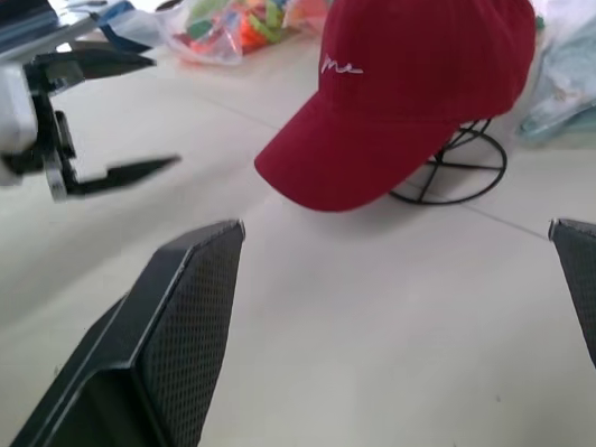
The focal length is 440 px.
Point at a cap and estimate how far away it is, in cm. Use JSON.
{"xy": [429, 40], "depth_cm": 31.5}
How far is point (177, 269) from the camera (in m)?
0.070
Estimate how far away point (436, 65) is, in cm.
31.8
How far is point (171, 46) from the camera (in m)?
0.781
